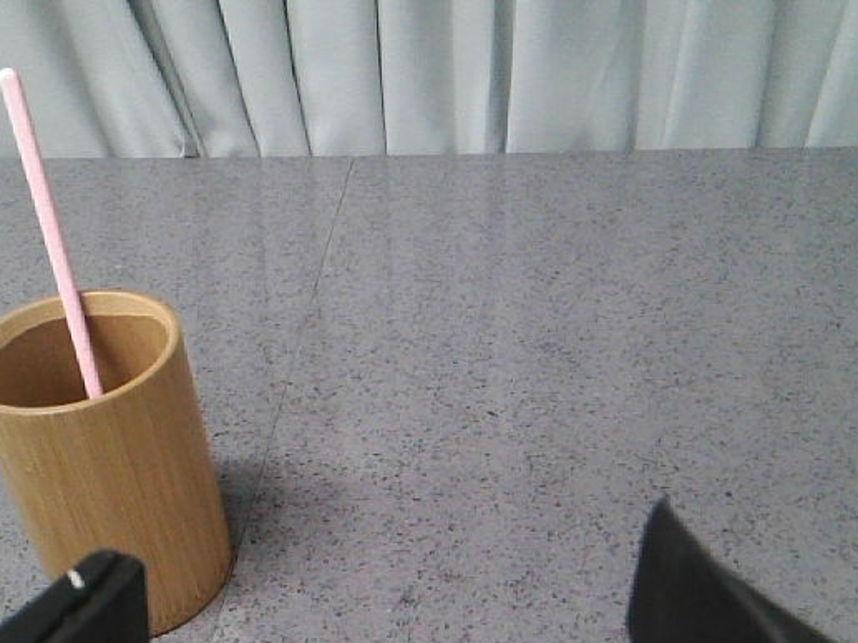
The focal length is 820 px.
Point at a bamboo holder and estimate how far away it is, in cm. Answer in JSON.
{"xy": [110, 472], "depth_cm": 30.2}
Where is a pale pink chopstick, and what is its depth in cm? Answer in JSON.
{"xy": [10, 82], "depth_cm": 31.6}
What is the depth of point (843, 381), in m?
0.47
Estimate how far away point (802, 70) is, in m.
0.68
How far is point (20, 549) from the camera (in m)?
0.40
